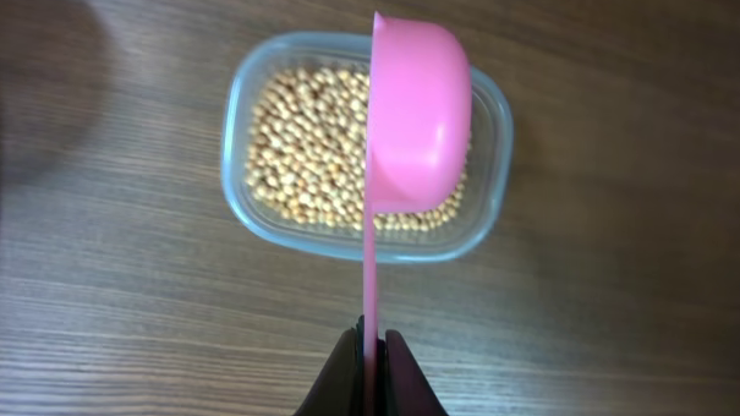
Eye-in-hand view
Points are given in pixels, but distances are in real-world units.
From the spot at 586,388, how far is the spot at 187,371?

Roughly 34.2 cm.

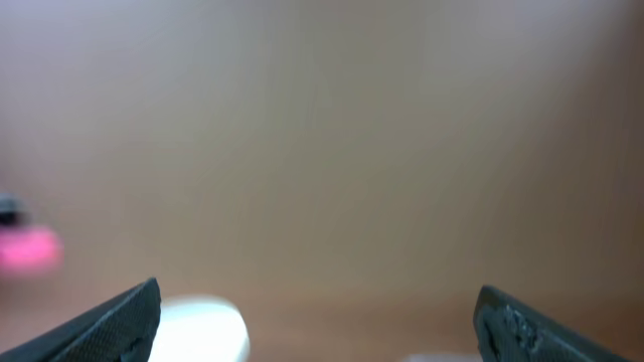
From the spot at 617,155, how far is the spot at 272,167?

Roughly 59.7 cm.

